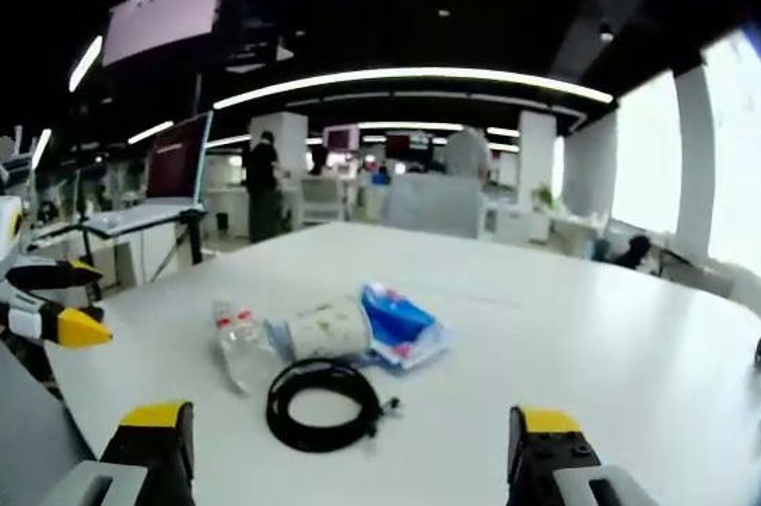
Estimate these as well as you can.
Whats the length of the white paper cup
Around 8.4 cm.
What's the grasp width for the white paper cup?
Around 5.6 cm.
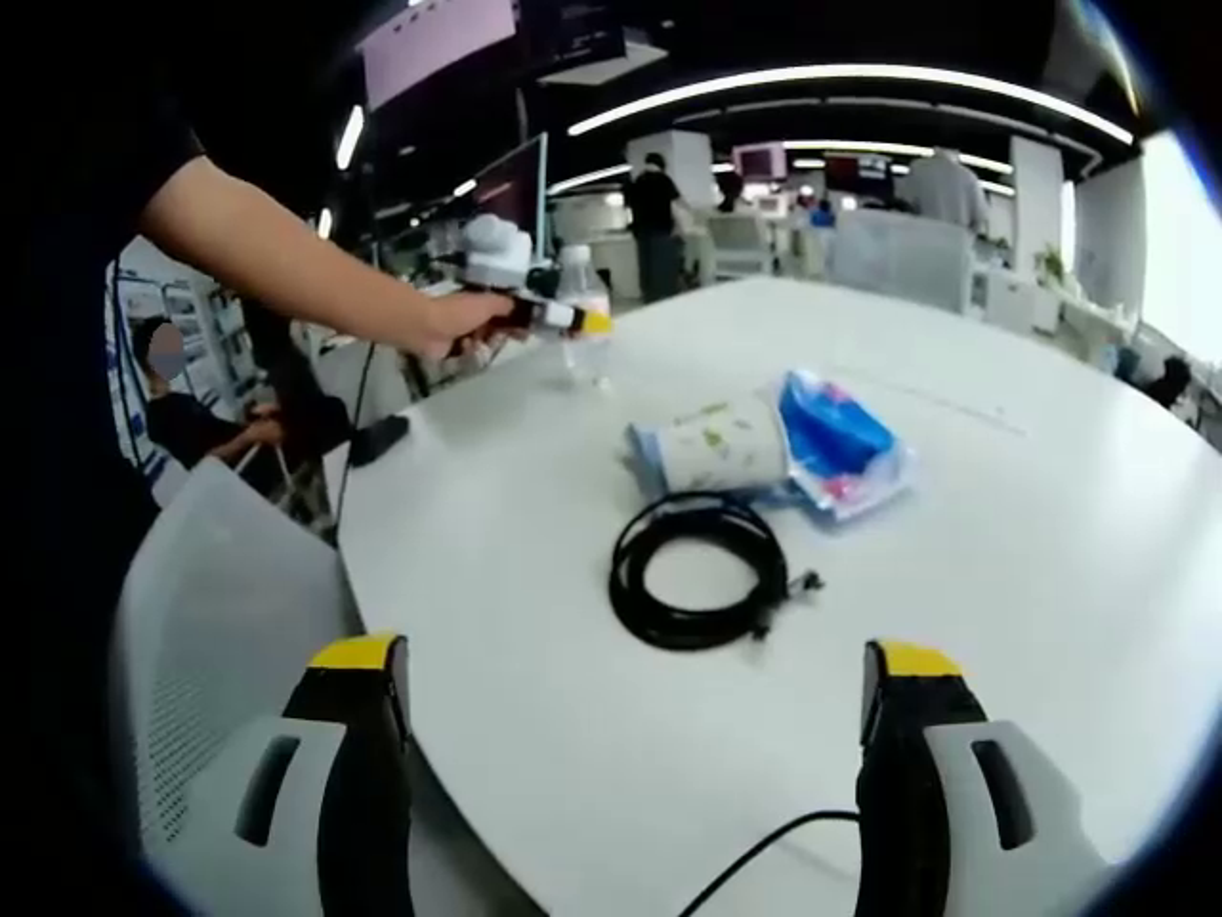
What's the grasp width for the paper cup?
Around 8.2 cm.
